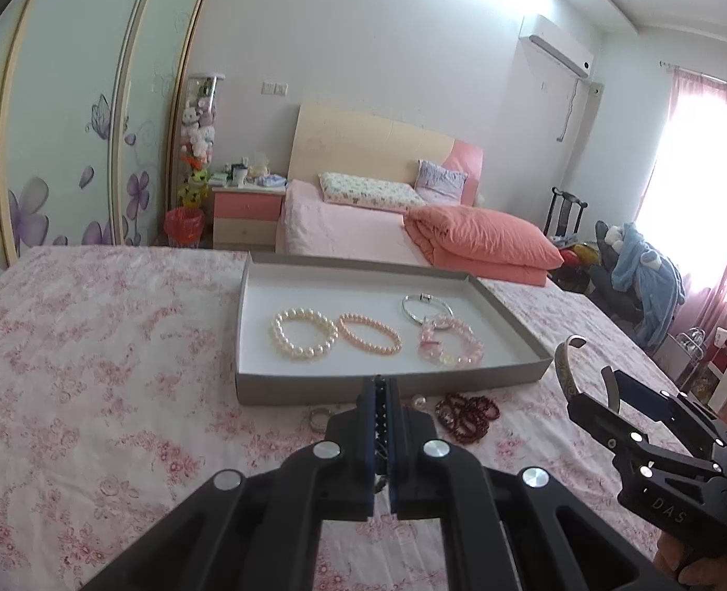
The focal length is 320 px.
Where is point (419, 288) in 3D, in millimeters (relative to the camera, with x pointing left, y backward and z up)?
(-80, -452, 10)

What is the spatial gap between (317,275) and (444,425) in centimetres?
24.4

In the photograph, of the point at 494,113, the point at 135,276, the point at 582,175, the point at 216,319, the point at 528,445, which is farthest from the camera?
the point at 582,175

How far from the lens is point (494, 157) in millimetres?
2419

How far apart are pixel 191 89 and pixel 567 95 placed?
3.186 metres

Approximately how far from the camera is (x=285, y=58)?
1.677 meters

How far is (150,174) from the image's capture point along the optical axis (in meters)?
1.522

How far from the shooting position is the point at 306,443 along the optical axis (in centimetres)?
20.9

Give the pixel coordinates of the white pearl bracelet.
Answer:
[303,332]

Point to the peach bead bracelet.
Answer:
(369, 332)

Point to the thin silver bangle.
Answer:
[427, 306]

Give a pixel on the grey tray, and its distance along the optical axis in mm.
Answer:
[329,388], 234 mm

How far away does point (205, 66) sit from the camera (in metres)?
1.549

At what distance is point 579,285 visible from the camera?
81.55 inches

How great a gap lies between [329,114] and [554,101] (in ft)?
6.913

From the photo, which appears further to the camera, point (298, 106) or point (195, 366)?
point (298, 106)

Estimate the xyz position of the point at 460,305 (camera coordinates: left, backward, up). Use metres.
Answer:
(-0.138, -0.440, -0.013)

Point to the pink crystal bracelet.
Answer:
(448, 342)

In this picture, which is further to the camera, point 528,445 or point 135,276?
point 135,276

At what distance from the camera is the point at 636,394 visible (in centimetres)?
15.3

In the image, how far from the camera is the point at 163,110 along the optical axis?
1.454m

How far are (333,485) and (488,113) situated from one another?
282.2 cm
